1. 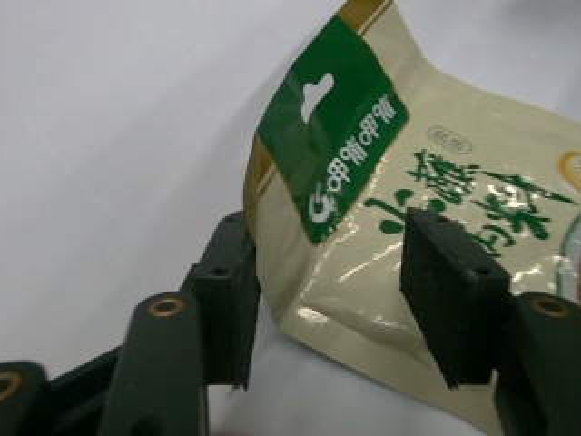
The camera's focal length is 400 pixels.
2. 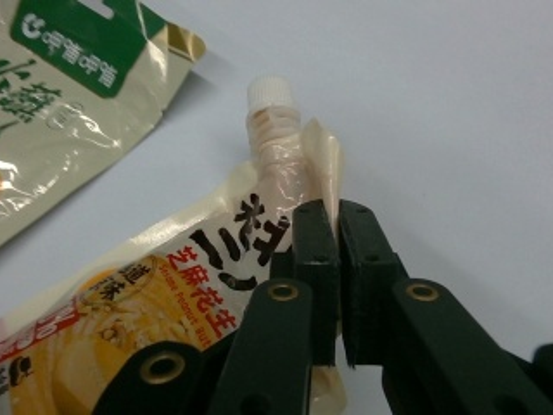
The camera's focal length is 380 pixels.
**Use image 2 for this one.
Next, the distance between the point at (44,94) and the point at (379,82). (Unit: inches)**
Estimated: 6.5 in.

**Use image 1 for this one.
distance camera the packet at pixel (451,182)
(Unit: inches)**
Roughly 5.5 in from the viewpoint.

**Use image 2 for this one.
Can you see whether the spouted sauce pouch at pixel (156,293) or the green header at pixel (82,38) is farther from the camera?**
The green header is further.

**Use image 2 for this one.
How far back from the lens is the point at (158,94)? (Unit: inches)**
About 7.0 in.

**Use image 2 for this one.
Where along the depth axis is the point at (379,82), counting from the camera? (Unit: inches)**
About 7.8 in.

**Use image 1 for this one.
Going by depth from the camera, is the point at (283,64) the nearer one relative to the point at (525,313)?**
Nope

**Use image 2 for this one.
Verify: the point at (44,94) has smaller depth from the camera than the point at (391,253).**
Nope

